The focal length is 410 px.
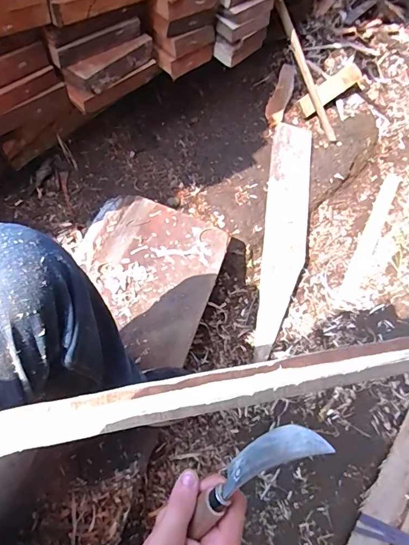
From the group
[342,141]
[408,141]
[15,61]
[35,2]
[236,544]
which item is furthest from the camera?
[408,141]

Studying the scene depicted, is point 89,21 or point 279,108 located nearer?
point 89,21

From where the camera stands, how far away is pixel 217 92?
1.225 m

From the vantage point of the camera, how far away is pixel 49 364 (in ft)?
1.350

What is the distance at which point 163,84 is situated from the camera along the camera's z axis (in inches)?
45.53

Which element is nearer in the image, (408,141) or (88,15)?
(88,15)

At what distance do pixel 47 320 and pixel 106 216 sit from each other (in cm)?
58.0

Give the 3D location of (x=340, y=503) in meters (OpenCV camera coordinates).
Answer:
(0.269, 0.456, 0.803)

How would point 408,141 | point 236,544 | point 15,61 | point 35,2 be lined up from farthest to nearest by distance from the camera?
1. point 408,141
2. point 15,61
3. point 35,2
4. point 236,544

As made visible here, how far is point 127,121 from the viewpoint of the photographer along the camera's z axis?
3.623ft

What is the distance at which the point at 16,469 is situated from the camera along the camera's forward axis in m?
0.676

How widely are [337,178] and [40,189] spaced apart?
2.648 feet

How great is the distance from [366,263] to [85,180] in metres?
0.797

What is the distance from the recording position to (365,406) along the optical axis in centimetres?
90.8

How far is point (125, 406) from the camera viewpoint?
0.295 metres

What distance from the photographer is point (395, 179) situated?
1300 millimetres

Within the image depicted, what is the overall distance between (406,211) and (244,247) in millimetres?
561

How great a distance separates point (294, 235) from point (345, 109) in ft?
1.613

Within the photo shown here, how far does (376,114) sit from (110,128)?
2.816 feet

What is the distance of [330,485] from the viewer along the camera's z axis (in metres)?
0.827

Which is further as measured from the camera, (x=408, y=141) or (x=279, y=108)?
(x=408, y=141)

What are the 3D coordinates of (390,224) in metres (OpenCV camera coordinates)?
(0.553, -0.144, 1.212)

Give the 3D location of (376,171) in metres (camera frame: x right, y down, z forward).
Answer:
(0.545, -0.322, 1.293)
